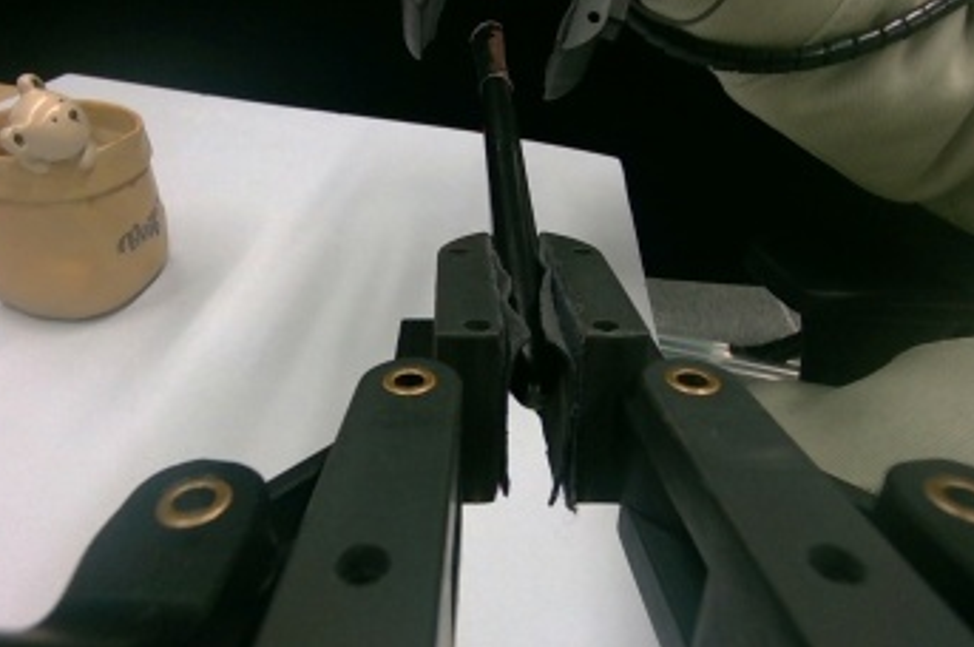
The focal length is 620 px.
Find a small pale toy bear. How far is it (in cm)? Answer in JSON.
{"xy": [46, 134], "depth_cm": 23.7}
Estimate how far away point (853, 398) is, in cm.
30.6
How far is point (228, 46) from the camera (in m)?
0.942
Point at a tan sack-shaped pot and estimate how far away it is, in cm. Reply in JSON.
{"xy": [66, 217], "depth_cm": 26.3}
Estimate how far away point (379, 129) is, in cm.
53.9
